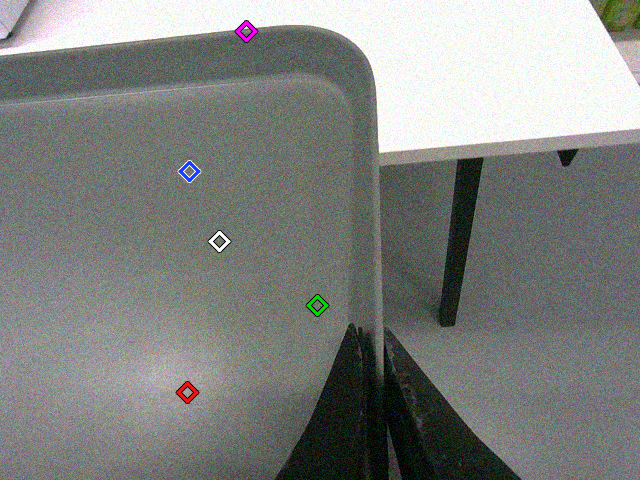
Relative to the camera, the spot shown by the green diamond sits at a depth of 111 millimeters.
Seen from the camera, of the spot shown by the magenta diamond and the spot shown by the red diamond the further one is the spot shown by the magenta diamond.
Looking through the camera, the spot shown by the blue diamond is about 139 millimeters away.
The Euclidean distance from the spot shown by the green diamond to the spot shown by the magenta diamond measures 107 millimeters.
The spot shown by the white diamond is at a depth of 123 millimeters.
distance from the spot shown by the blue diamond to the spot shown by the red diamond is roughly 74 millimeters
